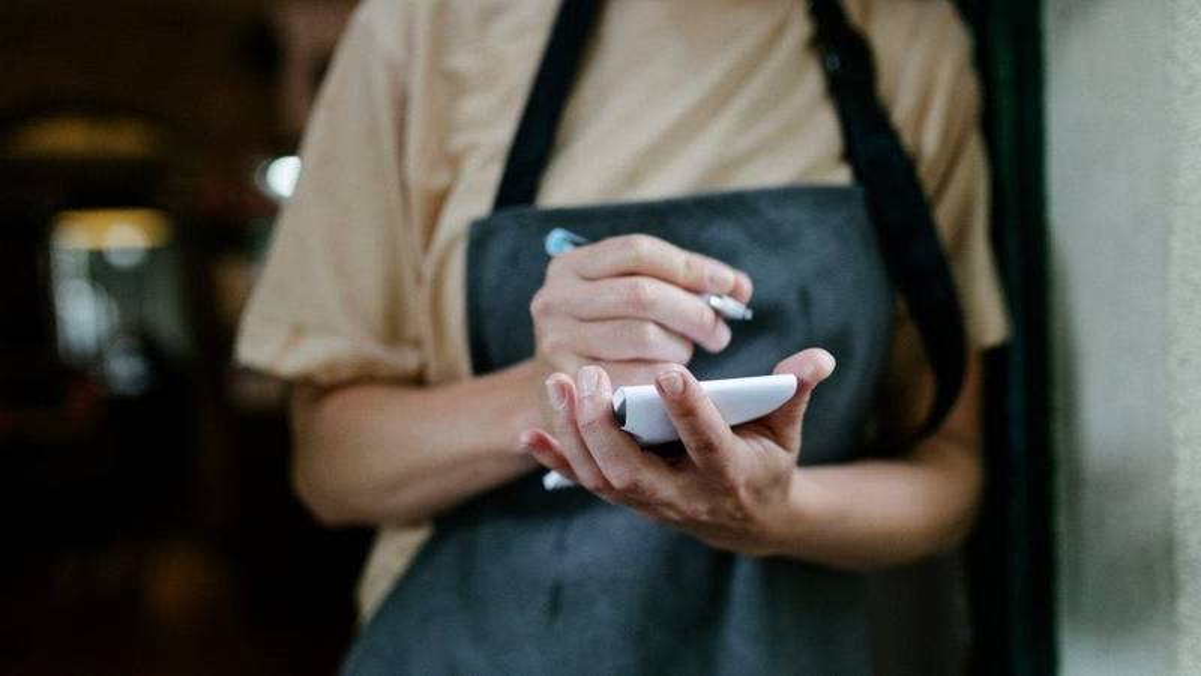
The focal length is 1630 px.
[request] Work out how far the white pen near (710, 299) is from the camera's viewpoint. In inches, please.
[reply] 35.9 inches
